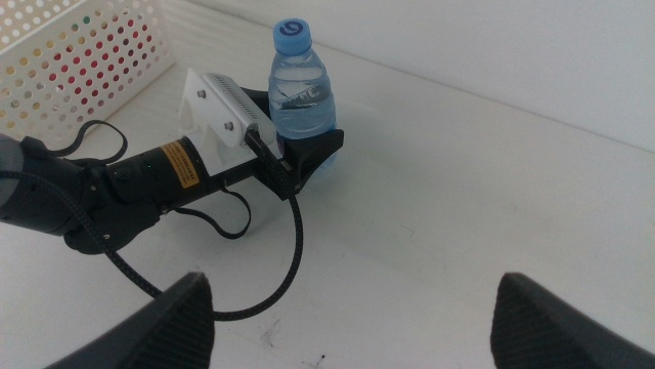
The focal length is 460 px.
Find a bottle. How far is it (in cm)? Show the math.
Position in the image: (300, 87)
Edge pixels: (269, 90), (329, 77)
Size in the image = √((329 − 269)² + (90 − 77)²) = 61 px
Actual size ≈ 5.6 cm
Distance = focal length × actual size / size in the image = 460 × 5.6 / 61 = 42.2 cm
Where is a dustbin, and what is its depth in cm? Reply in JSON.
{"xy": [61, 52], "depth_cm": 47.4}
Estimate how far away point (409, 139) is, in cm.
53.5
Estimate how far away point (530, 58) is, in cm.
50.3
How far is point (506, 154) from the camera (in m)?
0.520
